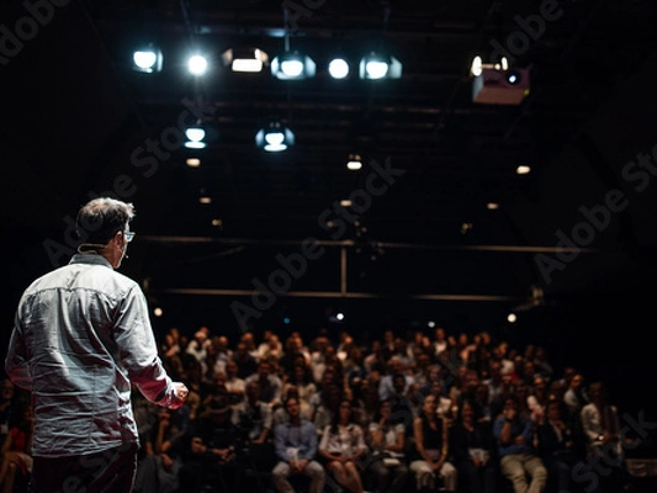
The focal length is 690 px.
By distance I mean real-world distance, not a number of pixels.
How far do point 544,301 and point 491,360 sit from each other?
9.51 feet

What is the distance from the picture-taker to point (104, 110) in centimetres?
734

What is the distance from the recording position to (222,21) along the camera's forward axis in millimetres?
6332

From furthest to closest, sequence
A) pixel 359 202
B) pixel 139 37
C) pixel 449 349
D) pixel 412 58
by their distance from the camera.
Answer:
pixel 359 202 → pixel 449 349 → pixel 412 58 → pixel 139 37

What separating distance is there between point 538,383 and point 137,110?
5.54 meters

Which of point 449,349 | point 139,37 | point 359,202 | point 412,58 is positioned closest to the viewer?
point 139,37

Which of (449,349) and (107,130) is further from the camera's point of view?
(449,349)

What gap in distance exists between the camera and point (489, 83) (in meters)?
6.07

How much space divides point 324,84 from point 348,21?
1.53 metres

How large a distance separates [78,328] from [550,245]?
390 inches

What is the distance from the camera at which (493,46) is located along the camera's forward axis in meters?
6.07

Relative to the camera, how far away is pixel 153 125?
875cm

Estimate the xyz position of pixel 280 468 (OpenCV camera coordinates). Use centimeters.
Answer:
(-43, 198, 612)

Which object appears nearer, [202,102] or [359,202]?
[202,102]

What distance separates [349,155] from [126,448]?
7.84 meters

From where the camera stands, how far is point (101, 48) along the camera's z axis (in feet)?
21.6

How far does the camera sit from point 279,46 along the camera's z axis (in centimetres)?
697

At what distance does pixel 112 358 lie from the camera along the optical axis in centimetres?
182

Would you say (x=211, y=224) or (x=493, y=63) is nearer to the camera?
(x=493, y=63)

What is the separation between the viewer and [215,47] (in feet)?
22.4

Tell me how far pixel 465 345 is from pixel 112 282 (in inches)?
323

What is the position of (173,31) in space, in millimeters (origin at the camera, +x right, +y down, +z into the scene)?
(-1485, -2058, 6596)

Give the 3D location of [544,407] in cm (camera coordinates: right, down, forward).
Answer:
(221, 165, 703)
